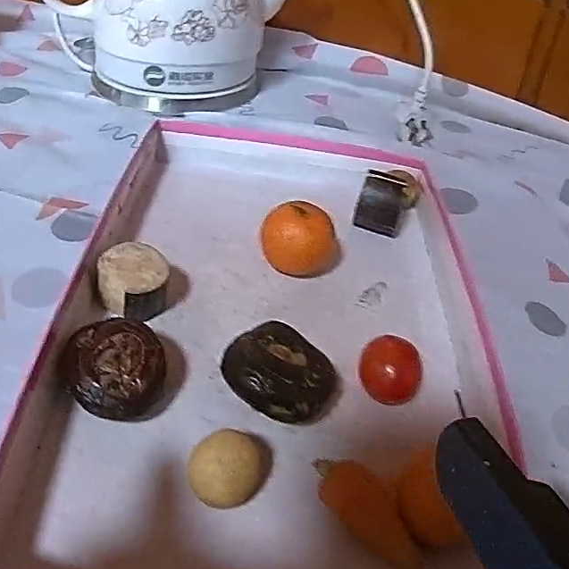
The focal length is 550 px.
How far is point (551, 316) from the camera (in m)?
0.290
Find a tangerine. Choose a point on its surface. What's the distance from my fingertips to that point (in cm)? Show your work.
Where the fingertips would meet: pixel (205, 400), depth ≈ 13.1 cm
Tangerine: pixel (299, 238), depth ≈ 27.3 cm
Ahead = object depth − fingertip depth = 27.3 − 13.1 = 14.2 cm
Right of the fingertips ≈ 4.7 cm
Down from the fingertips ≈ -4.4 cm
Straight-line distance = √(ahead² + right² + down²) = √(14.2² + 4.7² + (-4.4)²) = 15.6 cm
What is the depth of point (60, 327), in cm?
22.1
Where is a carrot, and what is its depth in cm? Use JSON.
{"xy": [371, 514], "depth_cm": 17.4}
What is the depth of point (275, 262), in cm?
28.4
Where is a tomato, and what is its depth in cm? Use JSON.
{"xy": [389, 368], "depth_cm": 22.0}
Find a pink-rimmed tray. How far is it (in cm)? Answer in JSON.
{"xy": [121, 206], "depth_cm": 30.3}
